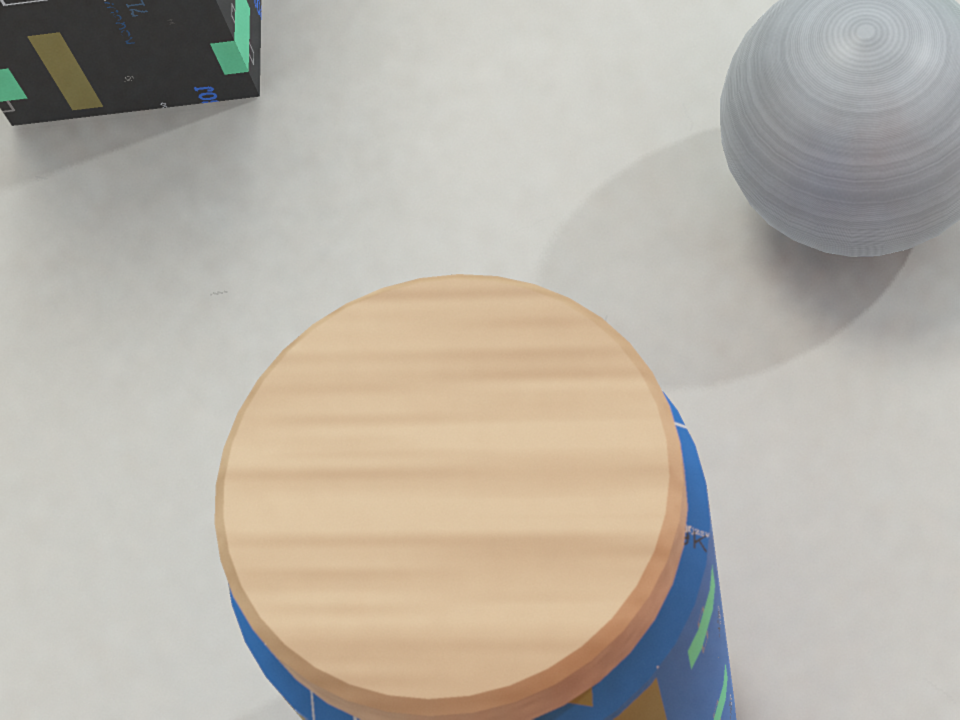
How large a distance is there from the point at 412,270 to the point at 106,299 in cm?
8.1

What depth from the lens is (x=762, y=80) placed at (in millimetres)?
438

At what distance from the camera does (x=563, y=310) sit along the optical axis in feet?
1.019

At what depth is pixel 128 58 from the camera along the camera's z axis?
509 mm

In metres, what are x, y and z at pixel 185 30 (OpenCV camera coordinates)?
(-0.076, -0.084, 0.499)

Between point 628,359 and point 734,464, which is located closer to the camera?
point 628,359

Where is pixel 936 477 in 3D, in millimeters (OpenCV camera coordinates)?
(106, 27, 451)

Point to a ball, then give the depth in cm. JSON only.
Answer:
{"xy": [848, 122], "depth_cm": 42.6}

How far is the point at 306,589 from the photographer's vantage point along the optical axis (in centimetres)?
29.6

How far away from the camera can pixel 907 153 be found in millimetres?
427

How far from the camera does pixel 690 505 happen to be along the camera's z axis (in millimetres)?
311

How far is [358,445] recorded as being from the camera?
1.003ft

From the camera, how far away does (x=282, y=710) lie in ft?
1.477

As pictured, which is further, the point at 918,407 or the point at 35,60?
the point at 35,60

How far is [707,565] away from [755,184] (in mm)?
157

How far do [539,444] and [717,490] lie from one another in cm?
16.4

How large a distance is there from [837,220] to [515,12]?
0.129 meters

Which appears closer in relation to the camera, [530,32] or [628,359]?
[628,359]
